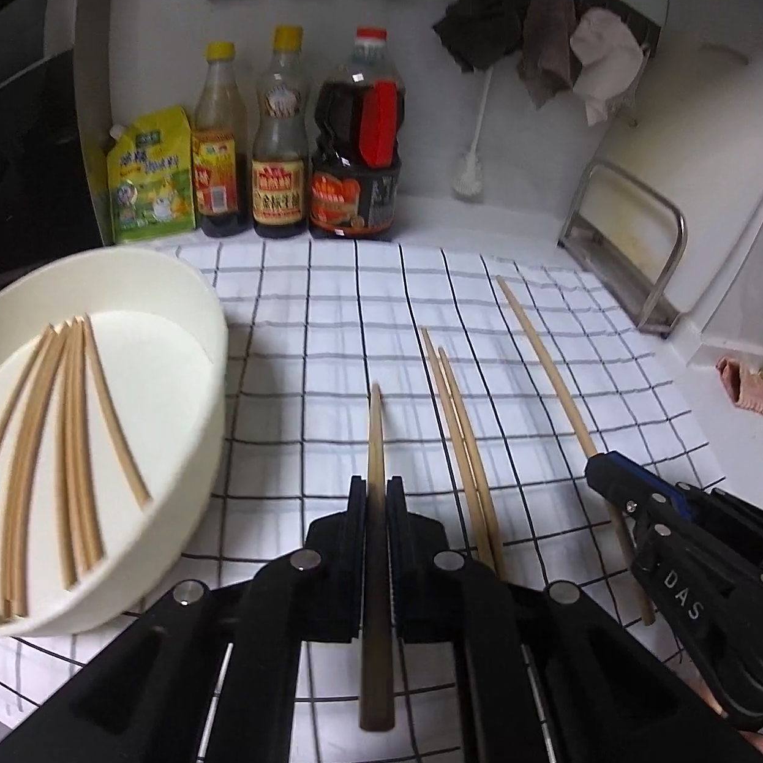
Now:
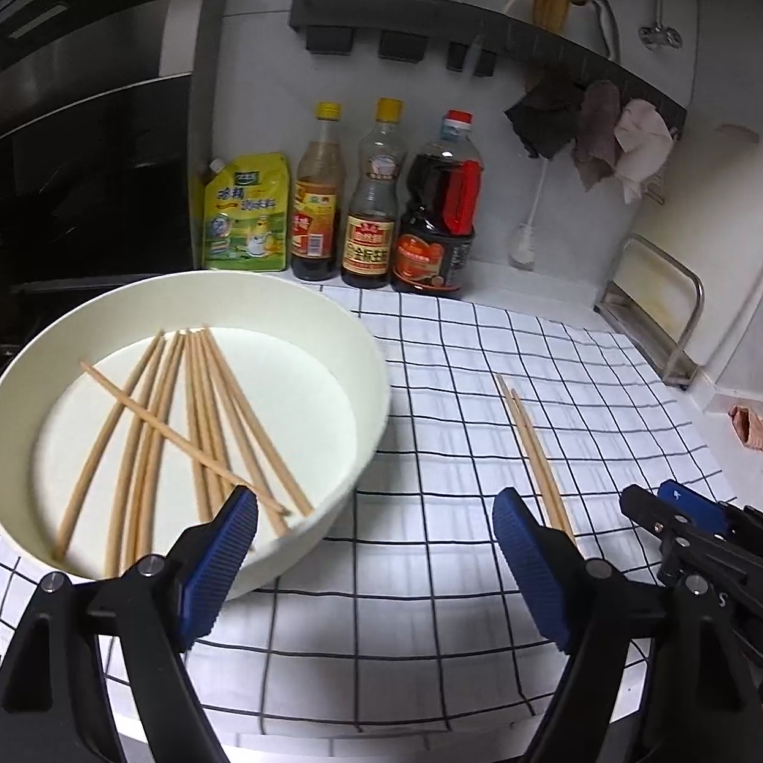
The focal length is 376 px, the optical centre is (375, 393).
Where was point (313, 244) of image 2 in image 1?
[216, 198]
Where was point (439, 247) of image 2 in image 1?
[354, 183]
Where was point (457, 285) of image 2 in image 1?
[383, 224]
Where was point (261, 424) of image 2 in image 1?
[123, 424]
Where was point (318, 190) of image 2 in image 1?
[213, 139]
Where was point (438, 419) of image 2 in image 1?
[337, 395]
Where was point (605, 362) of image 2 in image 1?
[567, 307]
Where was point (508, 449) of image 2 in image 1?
[425, 428]
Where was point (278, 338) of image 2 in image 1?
[158, 314]
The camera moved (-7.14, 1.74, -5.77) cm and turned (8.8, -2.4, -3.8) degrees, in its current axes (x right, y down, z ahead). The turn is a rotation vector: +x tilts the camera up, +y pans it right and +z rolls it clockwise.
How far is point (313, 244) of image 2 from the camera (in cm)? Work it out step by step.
Match in image 1: (216, 198)
Lens distortion: too large to triangulate
Depth: about 45.4 cm
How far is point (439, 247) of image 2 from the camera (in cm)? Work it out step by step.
Match in image 1: (354, 183)
Lens distortion: too large to triangulate
Depth: about 42.7 cm
